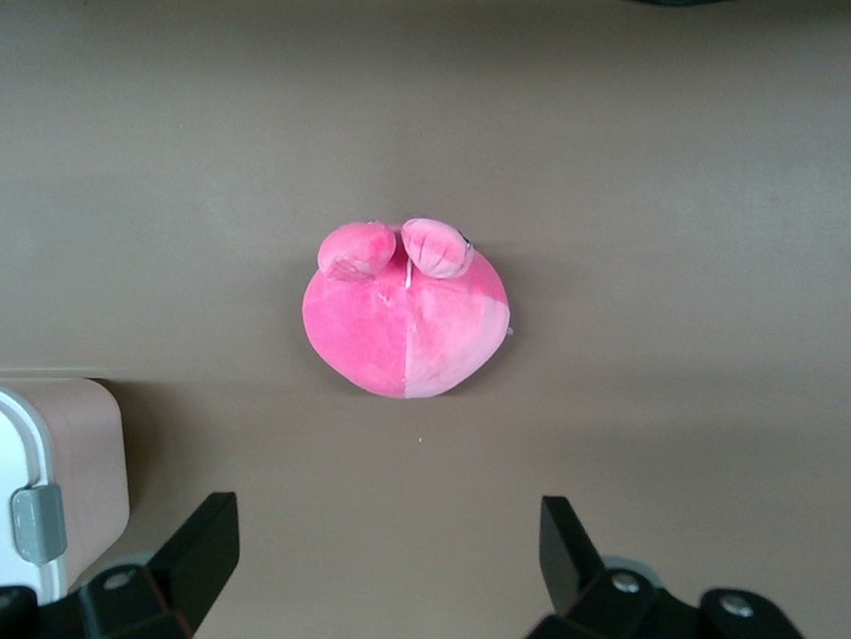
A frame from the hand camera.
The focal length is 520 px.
1. Need to know: does aligning with the box @ (x=63, y=471) require a leftward move of the jaws?
A: Yes
B: No
A
2. does the gripper's pointing line pass within 0.019 m of the plush @ (x=406, y=305)
A: No
B: Yes
A
3. How far to the side of the end effector does the lid @ (x=33, y=542) lie?
A: left by 0.320 m
B: right by 0.320 m
A
4. gripper pushed 0.4 m where it points... still short of the lid @ (x=33, y=542)?
A: Yes
B: No
B
5. How much more must the gripper move forward for its fingers to be level with the box @ (x=63, y=471)?
A: 0.537 m
B: 0.151 m
C: 0.285 m
C
